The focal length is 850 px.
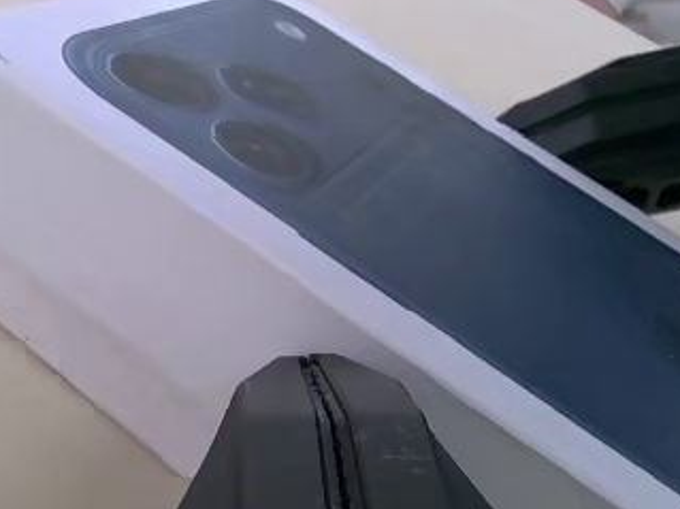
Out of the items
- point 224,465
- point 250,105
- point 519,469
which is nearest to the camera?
point 224,465

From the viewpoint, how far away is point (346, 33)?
189mm

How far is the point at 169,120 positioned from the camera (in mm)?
121

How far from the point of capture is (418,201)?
0.445 ft

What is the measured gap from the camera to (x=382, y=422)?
0.08 m

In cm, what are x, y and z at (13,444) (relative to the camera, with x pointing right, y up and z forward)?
(-5.1, -2.9, 12.3)

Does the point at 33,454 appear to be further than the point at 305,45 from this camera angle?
No

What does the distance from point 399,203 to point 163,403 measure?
4.7cm

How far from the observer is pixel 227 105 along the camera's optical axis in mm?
134

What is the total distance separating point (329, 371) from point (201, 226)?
2.7 centimetres

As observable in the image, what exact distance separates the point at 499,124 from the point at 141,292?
9.8cm

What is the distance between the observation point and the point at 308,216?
0.12 meters

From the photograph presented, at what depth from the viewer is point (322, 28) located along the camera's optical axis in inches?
7.28

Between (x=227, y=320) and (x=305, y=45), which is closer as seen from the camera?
(x=227, y=320)

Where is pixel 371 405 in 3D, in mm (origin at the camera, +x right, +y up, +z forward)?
(3, -15, 81)

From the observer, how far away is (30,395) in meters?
0.13

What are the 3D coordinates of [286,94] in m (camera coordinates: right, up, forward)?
(-0.010, 0.028, 0.148)

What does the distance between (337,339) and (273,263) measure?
0.040ft

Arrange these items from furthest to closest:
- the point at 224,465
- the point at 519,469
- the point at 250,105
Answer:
1. the point at 250,105
2. the point at 519,469
3. the point at 224,465

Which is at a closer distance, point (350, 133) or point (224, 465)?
point (224, 465)

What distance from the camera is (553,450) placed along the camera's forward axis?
3.85 inches

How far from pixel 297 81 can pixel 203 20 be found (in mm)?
23

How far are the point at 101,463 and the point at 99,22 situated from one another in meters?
0.07
